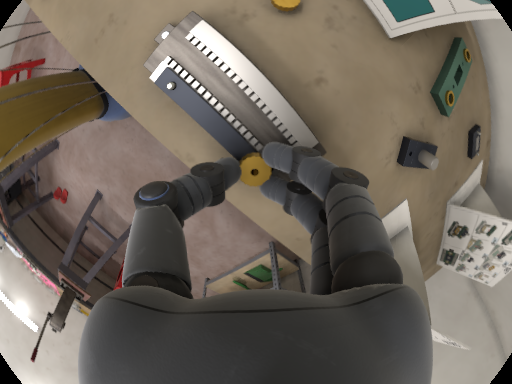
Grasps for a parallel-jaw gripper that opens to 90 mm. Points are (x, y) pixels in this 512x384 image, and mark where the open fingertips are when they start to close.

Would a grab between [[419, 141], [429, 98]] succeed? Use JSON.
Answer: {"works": false, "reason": "misses"}

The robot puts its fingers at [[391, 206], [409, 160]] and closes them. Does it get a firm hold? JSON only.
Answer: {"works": false, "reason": "slips"}

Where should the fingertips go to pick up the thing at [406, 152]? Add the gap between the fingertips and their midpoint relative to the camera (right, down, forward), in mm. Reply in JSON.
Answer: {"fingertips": [[414, 174], [426, 135]], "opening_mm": 62, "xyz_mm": [240, -53, 185]}

